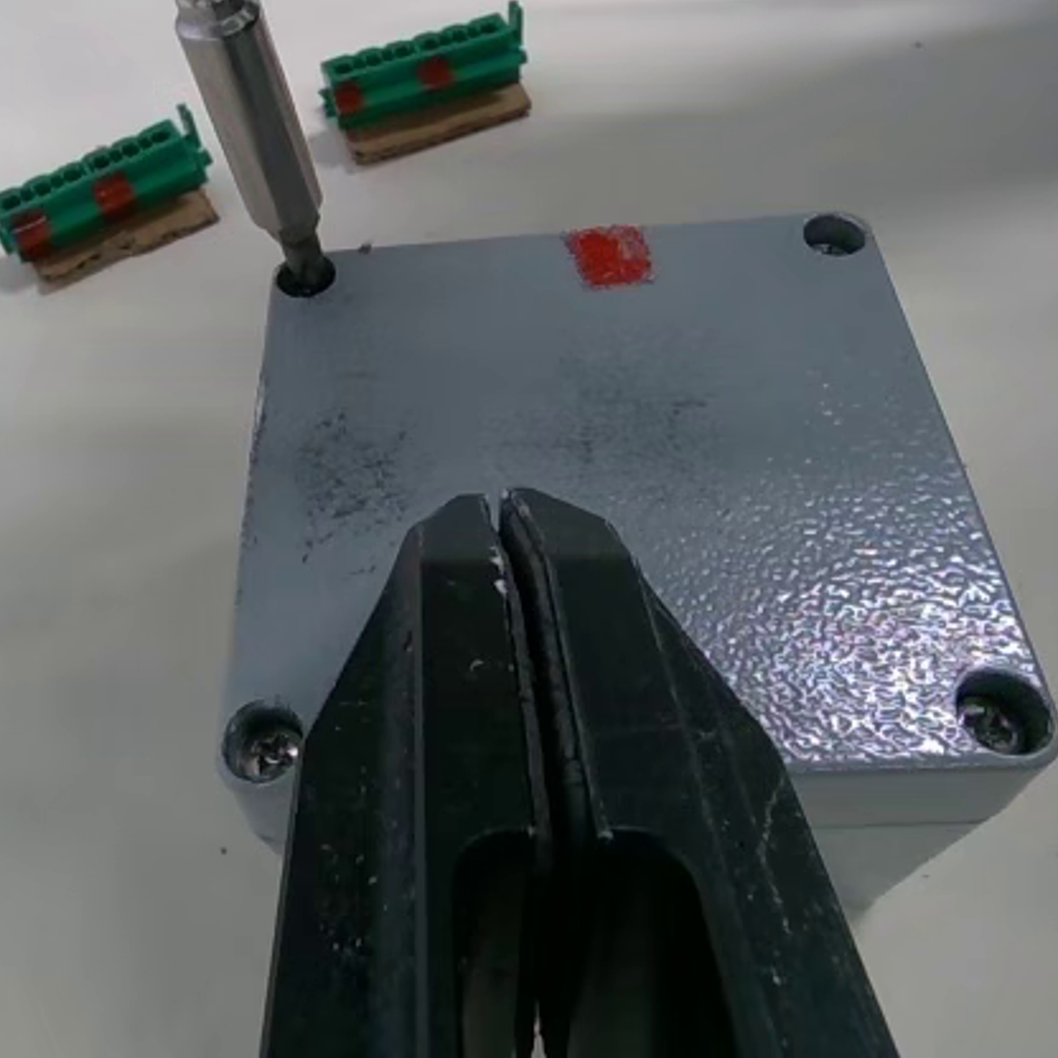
Is the small green connector at (372, 85) more than 3 centimeters wide, edge to edge?
Answer: No.
Estimate the actual length of the small green connector at (372, 85). (Unit: centimetres) Tell me briefly.
Answer: It's 4.9 centimeters long.
What distance separates the small green connector at (372, 85) from the camera, in centimetres? Tell me briefly.
Answer: 23.1 centimeters, roughly.
